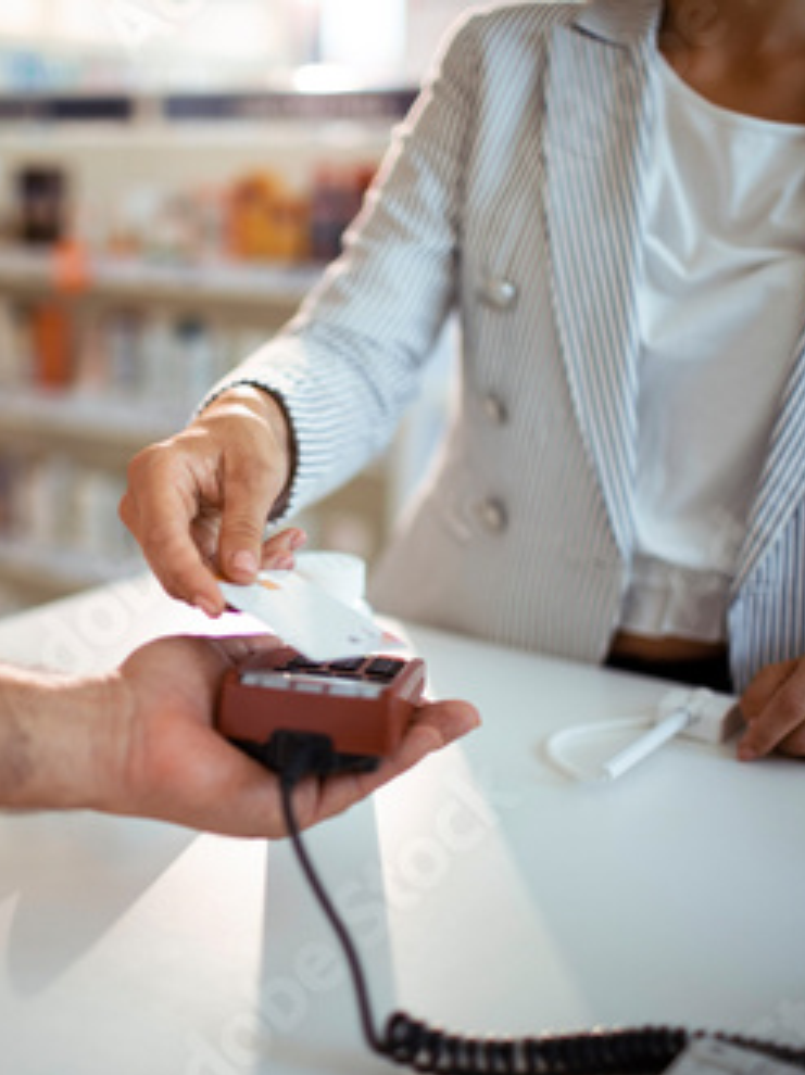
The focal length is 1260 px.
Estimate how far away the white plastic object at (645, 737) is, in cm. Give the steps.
Edge pixels: (550, 766), (734, 703)
True size: about 14.9 cm
Apparent size = sqrt((734 - 550)^2 + (766 - 703)^2) = 194 px
Distance from the camera = focal length * true size / apparent size = 1260 * 14.9 / 194 = 96.8 cm
